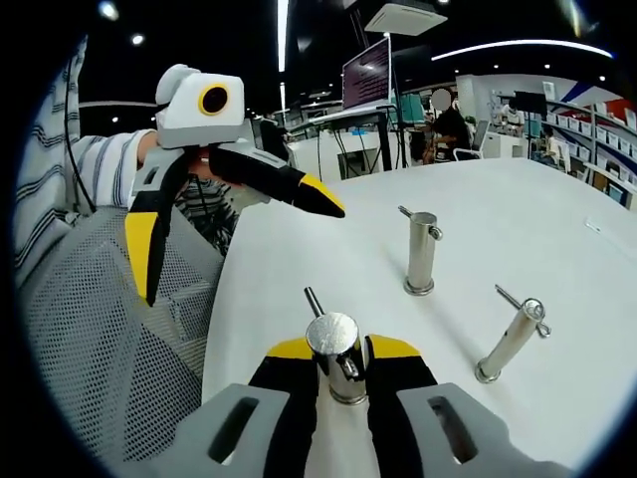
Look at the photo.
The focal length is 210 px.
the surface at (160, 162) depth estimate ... 10.5 centimetres
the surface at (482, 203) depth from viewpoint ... 27.2 centimetres
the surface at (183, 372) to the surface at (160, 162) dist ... 17.5 centimetres
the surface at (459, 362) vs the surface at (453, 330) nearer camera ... the surface at (459, 362)
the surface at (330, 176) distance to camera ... 193.9 centimetres
